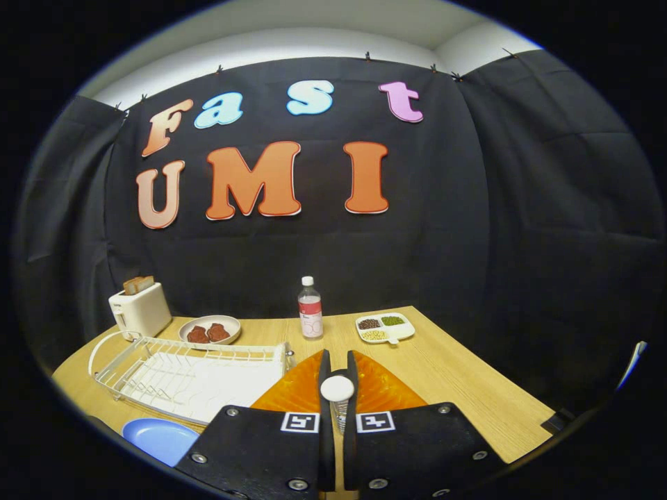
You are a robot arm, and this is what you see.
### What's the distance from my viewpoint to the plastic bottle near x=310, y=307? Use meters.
0.537 meters.

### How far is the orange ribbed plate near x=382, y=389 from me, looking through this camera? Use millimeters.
86 millimeters.

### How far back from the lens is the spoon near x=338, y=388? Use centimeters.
8.4 centimeters.

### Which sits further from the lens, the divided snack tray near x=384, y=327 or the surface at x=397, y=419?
The divided snack tray near x=384, y=327.

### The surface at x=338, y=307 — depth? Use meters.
0.791 meters.

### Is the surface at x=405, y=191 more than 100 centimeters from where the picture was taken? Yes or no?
No.

